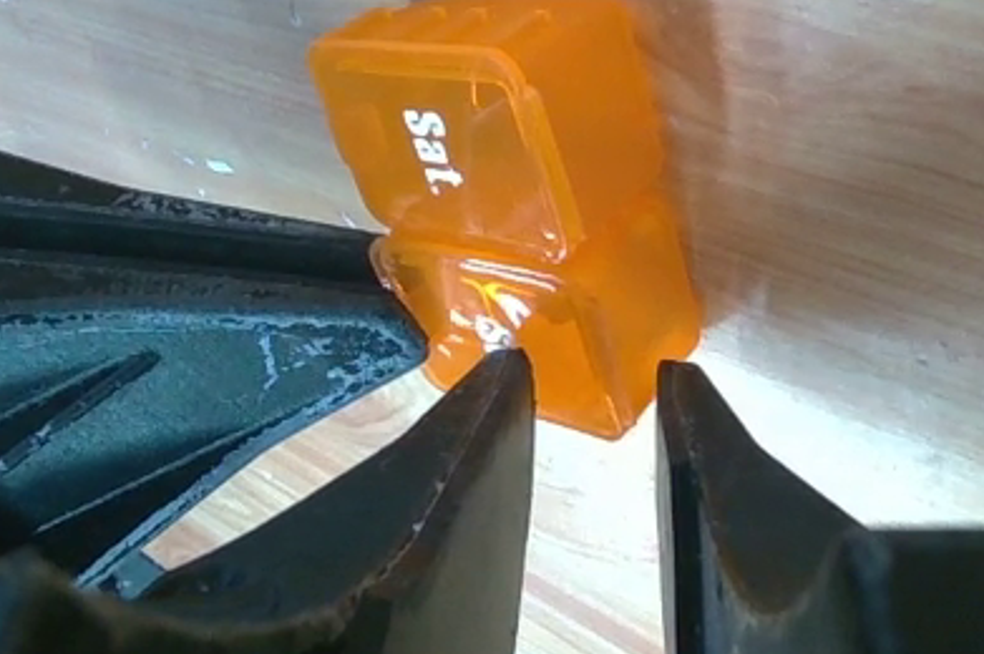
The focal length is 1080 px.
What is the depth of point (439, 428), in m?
0.112
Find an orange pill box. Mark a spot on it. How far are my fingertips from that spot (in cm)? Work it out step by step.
Where the fingertips would meet: at (592, 373), depth ≈ 14.9 cm
Orange pill box: at (486, 86), depth ≈ 12.3 cm
Forward = object depth − fingertip depth = 12.3 − 14.9 = -2.6 cm
Right of the fingertips ≈ -1.1 cm
Down from the fingertips ≈ -3.6 cm
Straight-line distance = √(forward² + right² + down²) = √((-2.6)² + (-1.1)² + (-3.6)²) = 4.6 cm
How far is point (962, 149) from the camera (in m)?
0.119
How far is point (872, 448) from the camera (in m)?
0.152
